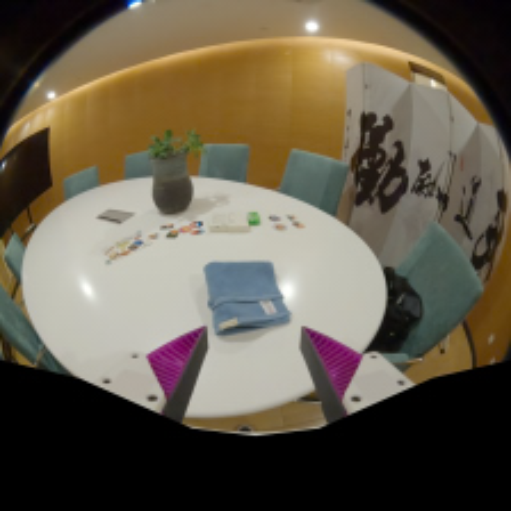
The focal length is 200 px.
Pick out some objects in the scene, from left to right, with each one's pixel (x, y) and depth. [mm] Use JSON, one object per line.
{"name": "gray notebook", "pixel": [110, 215], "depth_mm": 897}
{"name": "teal chair", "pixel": [138, 165], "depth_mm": 1667}
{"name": "green leafy plant", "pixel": [169, 144], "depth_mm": 711}
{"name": "dark gray vase", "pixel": [172, 185], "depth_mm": 792}
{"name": "teal chair", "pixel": [217, 160], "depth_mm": 1699}
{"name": "folded blue towel", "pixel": [242, 295], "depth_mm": 463}
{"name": "green box", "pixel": [254, 220], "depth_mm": 817}
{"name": "teal chair", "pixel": [313, 179], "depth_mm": 1329}
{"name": "black backpack", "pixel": [404, 306], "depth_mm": 588}

